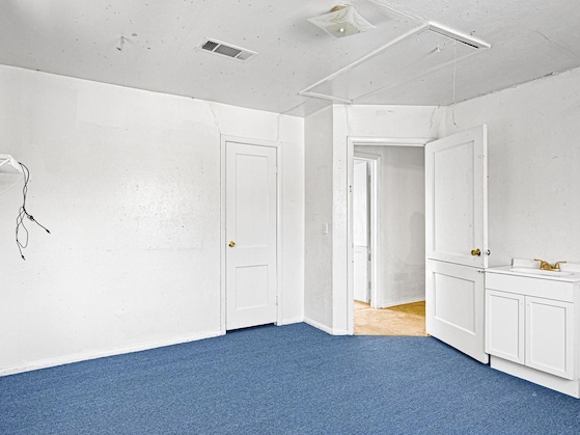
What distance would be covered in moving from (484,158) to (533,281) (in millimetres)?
1094

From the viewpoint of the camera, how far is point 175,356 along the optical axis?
366 cm

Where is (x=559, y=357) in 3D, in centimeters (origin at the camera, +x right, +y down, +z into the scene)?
(195, 101, 289)

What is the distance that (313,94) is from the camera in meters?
4.00

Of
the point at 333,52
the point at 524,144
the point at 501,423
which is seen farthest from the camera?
the point at 524,144

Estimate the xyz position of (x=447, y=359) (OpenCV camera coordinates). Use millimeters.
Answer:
(1407, 1267, 3567)

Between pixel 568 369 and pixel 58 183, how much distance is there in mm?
4264

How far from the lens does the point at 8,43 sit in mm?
2856

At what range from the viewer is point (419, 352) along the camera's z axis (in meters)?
3.74

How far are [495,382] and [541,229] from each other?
1359 mm

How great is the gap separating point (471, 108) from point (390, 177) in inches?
73.0

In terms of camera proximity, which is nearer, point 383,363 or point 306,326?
point 383,363

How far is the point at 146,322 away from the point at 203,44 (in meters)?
2.60

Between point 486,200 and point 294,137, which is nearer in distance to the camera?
point 486,200

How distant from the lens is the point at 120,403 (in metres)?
2.77

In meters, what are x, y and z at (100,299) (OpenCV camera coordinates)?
(-1.73, 0.75, 3.66)

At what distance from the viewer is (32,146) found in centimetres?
338

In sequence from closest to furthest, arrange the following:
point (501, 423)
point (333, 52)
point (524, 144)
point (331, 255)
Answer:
point (501, 423), point (333, 52), point (524, 144), point (331, 255)

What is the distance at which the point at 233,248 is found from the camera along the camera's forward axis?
4455 mm

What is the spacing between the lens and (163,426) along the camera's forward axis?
8.10ft

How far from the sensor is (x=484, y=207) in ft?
11.3

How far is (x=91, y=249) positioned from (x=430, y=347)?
3.31 metres

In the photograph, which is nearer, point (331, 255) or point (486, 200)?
point (486, 200)
